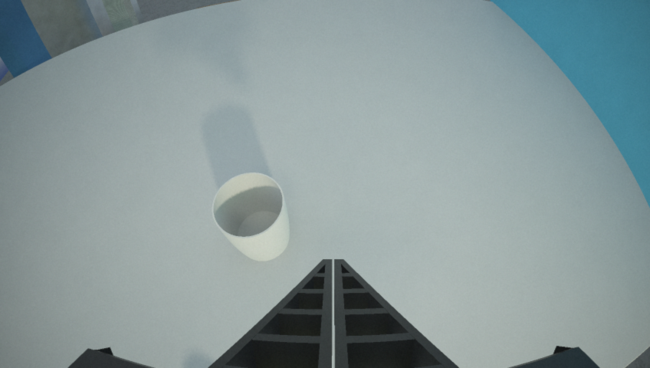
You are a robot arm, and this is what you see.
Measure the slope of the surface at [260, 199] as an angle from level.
around 86 degrees
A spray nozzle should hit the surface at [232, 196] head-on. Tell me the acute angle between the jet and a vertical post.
around 89 degrees
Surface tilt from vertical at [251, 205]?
around 5 degrees
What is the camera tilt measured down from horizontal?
around 57 degrees
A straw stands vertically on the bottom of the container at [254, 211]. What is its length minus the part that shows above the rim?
around 0.063 metres
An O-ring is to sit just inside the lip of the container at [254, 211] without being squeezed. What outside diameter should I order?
around 0.059 metres
